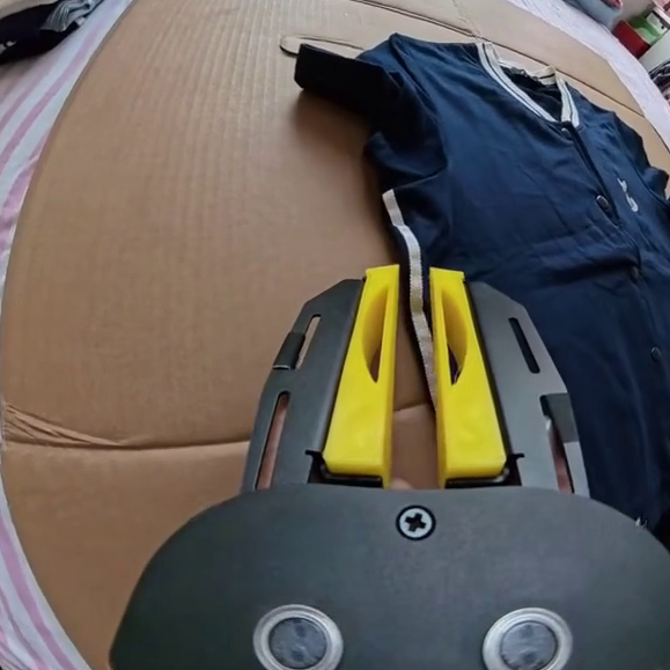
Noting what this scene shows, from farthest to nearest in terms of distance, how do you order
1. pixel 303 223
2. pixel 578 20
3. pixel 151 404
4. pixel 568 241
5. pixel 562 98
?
1. pixel 578 20
2. pixel 562 98
3. pixel 568 241
4. pixel 303 223
5. pixel 151 404

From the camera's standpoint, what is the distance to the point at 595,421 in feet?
0.97

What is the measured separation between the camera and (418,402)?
0.27 meters

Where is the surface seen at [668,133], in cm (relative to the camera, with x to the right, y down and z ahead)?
(154.1, -88.9, 76.9)

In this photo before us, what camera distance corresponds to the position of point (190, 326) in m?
0.24

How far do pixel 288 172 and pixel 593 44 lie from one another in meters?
1.77

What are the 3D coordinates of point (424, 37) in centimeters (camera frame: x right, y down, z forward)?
(13.4, -52.5, 40.5)

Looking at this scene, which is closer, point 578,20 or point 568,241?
point 568,241

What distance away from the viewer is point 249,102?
0.29 m

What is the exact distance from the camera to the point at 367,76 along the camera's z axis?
266 millimetres

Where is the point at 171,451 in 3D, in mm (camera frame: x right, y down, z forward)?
(-121, 88, 224)

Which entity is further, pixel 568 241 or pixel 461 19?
pixel 461 19

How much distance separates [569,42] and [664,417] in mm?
1223

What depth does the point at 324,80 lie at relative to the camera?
0.28 m

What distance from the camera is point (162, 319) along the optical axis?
241 millimetres

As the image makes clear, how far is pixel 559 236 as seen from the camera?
0.35m

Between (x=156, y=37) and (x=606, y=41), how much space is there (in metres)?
2.31

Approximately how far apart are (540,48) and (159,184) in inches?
38.64

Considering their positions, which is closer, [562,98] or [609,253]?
[609,253]

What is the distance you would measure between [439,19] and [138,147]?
2.085 ft

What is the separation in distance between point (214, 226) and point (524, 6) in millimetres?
1429

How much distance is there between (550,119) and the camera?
404mm

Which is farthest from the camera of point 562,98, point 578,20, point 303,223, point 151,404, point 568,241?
point 578,20
